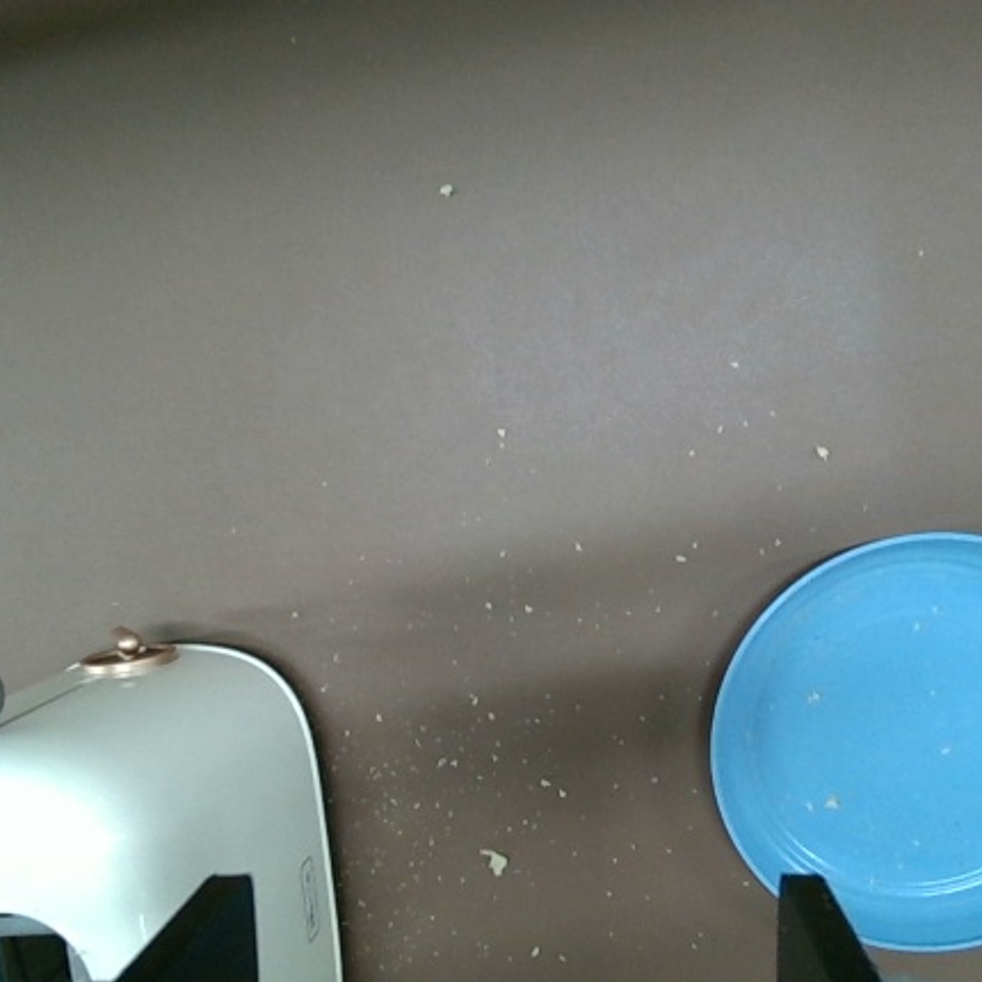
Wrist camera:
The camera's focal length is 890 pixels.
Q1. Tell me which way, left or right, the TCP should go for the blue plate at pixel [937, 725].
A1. Right.

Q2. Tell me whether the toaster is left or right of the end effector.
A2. Left.

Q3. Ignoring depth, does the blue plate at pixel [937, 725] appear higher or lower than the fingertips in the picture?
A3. Higher.

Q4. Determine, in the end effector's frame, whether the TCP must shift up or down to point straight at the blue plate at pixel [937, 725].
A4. Down.

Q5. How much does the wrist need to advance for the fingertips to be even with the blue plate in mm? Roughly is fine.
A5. 250 mm.

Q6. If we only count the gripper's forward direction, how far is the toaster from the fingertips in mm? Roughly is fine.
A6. 108 mm.

